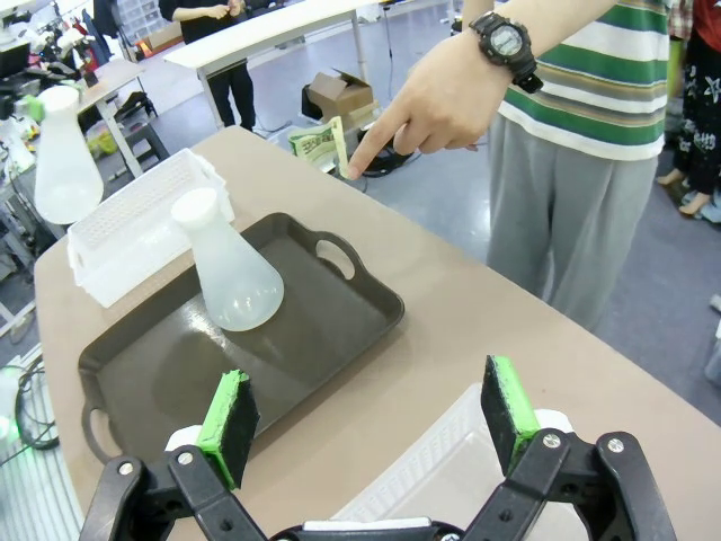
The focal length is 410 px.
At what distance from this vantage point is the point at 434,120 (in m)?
0.324

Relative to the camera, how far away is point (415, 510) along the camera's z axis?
0.332 m

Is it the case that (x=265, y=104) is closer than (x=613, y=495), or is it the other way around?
(x=613, y=495)

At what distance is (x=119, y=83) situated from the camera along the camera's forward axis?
1.762 meters

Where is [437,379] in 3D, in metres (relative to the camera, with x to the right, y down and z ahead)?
(0.079, 0.105, 0.418)

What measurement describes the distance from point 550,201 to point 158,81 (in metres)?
5.349

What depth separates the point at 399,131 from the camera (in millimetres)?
354

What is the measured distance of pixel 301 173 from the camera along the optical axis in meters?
0.715

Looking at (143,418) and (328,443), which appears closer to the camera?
(328,443)

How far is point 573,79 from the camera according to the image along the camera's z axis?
1.648 ft

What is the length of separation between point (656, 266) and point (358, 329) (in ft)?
5.421

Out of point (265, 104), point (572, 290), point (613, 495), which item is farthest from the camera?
point (265, 104)

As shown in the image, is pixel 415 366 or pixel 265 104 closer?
pixel 415 366

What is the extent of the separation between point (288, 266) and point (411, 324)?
19.6cm

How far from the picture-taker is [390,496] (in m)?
0.318

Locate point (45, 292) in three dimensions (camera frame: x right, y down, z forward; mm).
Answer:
(-630, 25, 644)

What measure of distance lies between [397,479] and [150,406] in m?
0.322

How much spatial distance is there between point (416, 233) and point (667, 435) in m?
0.411

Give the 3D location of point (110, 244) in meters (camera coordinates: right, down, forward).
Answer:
(-0.485, -0.069, 0.687)

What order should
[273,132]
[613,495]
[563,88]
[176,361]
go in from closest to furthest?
[613,495] < [176,361] < [563,88] < [273,132]

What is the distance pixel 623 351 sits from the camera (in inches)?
50.59

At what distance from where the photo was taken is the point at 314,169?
0.713 metres

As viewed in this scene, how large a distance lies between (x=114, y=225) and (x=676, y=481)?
94.3cm
